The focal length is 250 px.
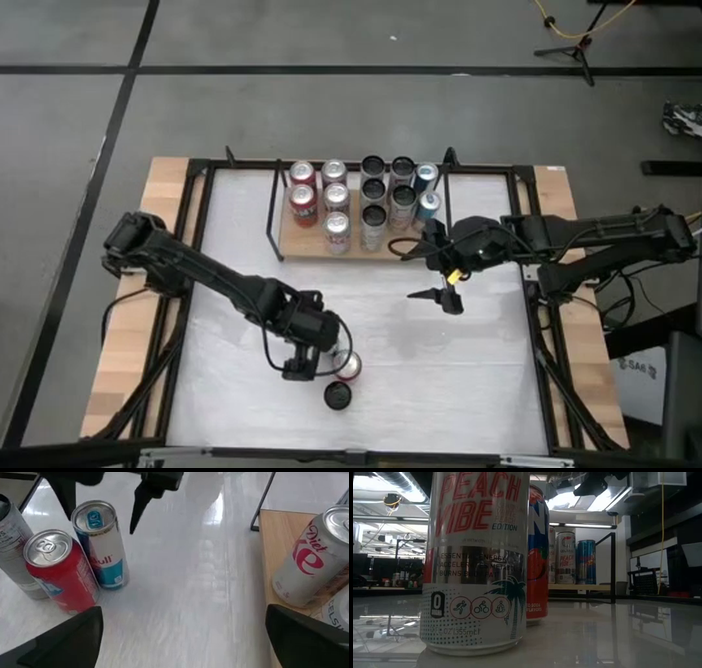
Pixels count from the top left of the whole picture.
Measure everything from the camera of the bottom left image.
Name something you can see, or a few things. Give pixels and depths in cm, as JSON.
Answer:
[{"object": "red can", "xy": [61, 570], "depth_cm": 25.9}, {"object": "blue-and-silver can", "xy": [100, 545], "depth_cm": 28.6}]

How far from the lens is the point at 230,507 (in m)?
0.497

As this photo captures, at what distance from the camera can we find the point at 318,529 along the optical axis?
0.244 metres

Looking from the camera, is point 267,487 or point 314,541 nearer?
point 314,541

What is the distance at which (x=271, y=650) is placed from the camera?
301 millimetres

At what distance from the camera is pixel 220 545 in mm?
440

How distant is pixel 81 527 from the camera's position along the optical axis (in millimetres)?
271

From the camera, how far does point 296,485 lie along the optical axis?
54.2 cm

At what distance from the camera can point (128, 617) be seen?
355 millimetres

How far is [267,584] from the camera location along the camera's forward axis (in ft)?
1.134

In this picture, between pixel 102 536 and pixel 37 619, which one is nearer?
pixel 102 536

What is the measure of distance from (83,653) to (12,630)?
0.326 metres

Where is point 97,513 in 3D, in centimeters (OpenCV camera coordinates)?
(-8.8, -6.5, 28.1)

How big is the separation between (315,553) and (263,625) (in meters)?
0.145

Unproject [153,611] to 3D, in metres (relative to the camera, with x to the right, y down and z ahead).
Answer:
(-0.031, 0.062, 0.363)

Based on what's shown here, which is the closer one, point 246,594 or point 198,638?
point 198,638

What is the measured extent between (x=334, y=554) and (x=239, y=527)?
0.786ft

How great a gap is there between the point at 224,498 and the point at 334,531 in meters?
0.297
